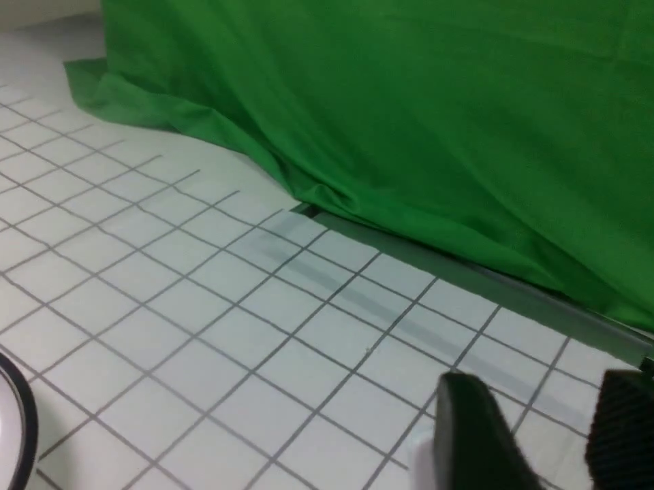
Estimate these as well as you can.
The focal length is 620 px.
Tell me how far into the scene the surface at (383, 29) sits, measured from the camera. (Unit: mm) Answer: I'd estimate 452 millimetres.
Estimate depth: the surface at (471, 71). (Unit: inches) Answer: It's roughly 16.8 inches from the lens.
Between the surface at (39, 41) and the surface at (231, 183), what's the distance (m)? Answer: It's about 0.359 metres.
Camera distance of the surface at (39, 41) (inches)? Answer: 27.2 inches or so.
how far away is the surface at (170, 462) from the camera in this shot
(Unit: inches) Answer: 11.9 inches.
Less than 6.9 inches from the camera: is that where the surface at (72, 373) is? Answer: no
